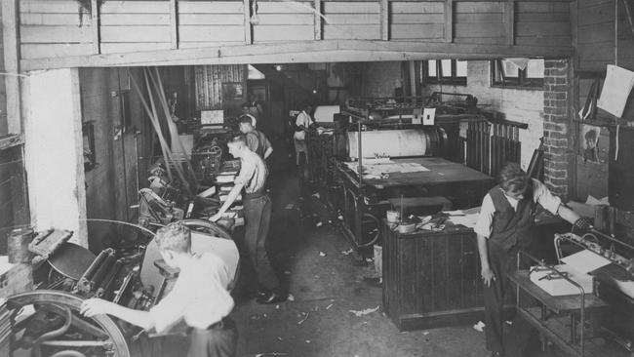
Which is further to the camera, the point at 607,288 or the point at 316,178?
the point at 316,178

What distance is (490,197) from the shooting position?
5.33 m

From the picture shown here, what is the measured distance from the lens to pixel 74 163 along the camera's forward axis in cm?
607

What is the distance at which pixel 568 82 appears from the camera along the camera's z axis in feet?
23.3

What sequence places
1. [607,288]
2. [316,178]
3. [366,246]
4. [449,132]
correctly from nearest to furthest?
[607,288] → [366,246] → [449,132] → [316,178]

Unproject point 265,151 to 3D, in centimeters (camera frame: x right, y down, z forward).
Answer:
(-93, -49, 1042)

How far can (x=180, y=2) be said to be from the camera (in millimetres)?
6305

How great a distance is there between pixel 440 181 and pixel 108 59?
4809 millimetres

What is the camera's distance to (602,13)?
6434 millimetres

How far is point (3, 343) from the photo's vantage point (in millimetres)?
3996

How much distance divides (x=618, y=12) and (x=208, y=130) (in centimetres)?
985

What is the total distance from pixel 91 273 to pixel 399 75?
39.8ft

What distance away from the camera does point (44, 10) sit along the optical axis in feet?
19.8

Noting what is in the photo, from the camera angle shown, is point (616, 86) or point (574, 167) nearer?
point (616, 86)

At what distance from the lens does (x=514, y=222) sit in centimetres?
531

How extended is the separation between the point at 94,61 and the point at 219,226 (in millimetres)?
2417

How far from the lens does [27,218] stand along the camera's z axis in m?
5.98

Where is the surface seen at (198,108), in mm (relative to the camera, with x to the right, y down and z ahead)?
(-3605, -2121, 17375)

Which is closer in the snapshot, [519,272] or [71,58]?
[519,272]

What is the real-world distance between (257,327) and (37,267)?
2396mm

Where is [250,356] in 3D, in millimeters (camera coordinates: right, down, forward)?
(-669, 1783, 5723)

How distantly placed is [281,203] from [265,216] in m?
5.73

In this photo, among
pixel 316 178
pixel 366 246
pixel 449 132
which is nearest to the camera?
pixel 366 246
